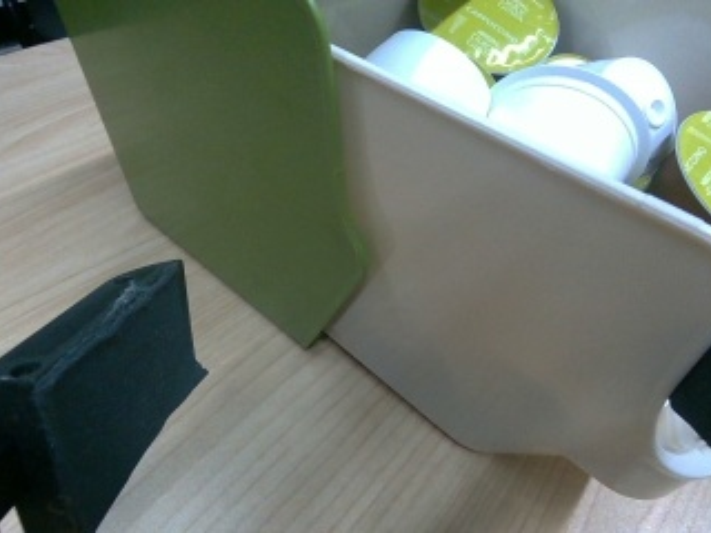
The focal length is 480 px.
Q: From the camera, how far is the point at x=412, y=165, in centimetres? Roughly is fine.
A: 9 centimetres
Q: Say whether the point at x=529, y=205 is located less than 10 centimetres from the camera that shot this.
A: Yes
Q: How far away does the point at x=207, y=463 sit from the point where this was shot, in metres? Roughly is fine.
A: 0.16 metres
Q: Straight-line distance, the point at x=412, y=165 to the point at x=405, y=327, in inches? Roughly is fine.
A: 2 inches
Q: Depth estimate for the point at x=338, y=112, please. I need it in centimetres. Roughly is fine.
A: 10 centimetres
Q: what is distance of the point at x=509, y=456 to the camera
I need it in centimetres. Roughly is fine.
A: 16 centimetres
